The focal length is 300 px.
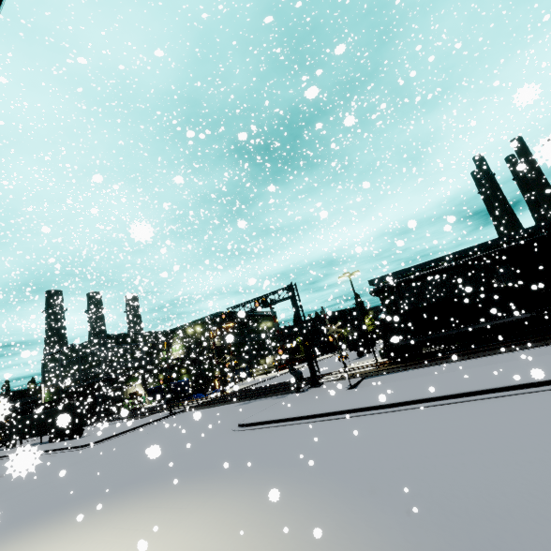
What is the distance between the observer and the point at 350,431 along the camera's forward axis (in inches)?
465

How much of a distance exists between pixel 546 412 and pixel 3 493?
24.7 m

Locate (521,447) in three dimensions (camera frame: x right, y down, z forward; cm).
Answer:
(592, 414, 739)

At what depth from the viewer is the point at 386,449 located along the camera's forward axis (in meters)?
9.22

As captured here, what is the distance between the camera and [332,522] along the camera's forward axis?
6176 millimetres

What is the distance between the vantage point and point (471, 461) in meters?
7.27

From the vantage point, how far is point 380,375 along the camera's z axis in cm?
2362

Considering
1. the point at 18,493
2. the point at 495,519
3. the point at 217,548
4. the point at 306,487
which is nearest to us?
the point at 495,519

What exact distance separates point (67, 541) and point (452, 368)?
20285 mm

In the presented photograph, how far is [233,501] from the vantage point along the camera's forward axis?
8.19m

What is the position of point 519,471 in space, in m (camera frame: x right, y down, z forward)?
(5.07, 4.08, 6.39)

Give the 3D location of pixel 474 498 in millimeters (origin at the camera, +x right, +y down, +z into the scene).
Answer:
(3808, 4265, 5876)

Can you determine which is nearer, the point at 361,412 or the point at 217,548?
the point at 217,548

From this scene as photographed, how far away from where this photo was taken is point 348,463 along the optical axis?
29.2ft

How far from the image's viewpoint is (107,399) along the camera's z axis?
54837 mm

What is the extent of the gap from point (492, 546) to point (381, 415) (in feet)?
28.5

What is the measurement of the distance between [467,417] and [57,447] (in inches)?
1311

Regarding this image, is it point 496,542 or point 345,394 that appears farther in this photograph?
point 345,394

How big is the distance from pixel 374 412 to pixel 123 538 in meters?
10.1

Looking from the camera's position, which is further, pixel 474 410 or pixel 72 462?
pixel 72 462

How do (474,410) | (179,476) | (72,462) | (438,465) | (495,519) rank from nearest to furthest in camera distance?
1. (495,519)
2. (438,465)
3. (474,410)
4. (179,476)
5. (72,462)

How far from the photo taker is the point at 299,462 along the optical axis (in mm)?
9906

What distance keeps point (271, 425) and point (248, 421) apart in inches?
88.4
